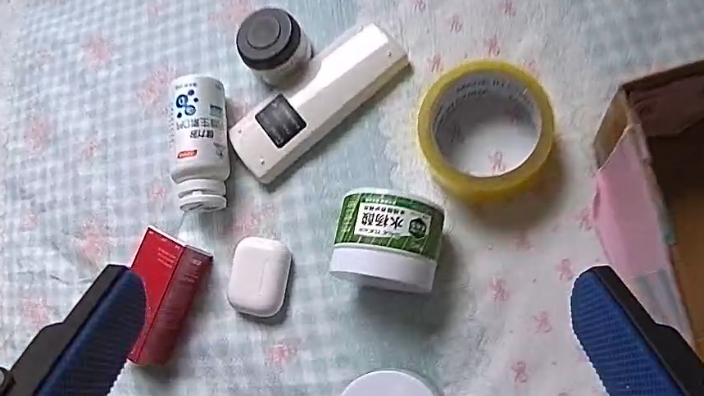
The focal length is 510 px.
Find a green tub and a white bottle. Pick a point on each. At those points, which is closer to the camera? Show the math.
Green tub: at (388, 239), depth ≈ 29.6 cm
White bottle: at (197, 142), depth ≈ 37.7 cm
Depths: 29.6 < 37.7
Closer to the camera: green tub
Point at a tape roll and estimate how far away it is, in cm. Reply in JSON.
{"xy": [486, 129], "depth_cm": 37.3}
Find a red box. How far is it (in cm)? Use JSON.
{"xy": [167, 298], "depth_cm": 34.4}
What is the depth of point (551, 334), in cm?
30.9
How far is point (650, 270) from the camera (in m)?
0.251
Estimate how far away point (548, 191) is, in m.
0.344
